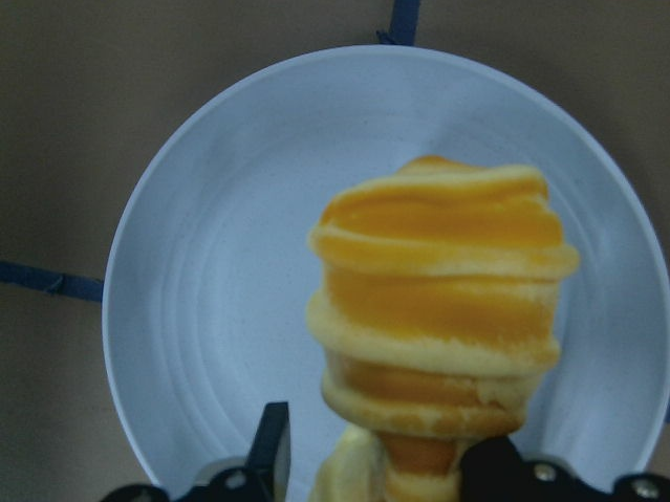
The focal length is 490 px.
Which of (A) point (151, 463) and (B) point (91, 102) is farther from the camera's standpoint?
(B) point (91, 102)

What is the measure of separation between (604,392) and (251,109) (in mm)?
164

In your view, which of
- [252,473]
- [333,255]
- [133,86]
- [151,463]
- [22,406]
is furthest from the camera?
[22,406]

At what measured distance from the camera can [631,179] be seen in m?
0.173

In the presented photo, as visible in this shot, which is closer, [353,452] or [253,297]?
[353,452]

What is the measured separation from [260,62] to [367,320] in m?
0.122

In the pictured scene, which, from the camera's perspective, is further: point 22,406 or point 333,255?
point 22,406

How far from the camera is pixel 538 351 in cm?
12.9

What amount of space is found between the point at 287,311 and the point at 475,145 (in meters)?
0.099

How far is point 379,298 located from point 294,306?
0.236ft

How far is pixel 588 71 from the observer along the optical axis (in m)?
0.174

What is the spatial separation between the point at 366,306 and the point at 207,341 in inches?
3.88

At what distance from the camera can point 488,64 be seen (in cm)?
18.1

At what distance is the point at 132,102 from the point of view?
21.3cm

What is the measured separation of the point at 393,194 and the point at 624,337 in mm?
102

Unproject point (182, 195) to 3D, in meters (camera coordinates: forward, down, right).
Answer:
(0.194, -0.022, -0.060)

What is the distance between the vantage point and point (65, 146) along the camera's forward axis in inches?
8.70

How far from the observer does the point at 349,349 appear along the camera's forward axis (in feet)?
0.449

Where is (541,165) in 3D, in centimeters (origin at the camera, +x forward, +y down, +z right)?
(17.8, -3.1, 7.5)

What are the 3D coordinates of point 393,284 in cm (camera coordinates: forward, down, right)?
(13.5, 0.9, 1.6)

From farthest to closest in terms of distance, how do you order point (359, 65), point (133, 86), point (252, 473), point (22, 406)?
point (22, 406), point (133, 86), point (359, 65), point (252, 473)

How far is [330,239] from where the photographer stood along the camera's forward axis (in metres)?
0.142

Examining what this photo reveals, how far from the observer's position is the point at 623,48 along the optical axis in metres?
0.172
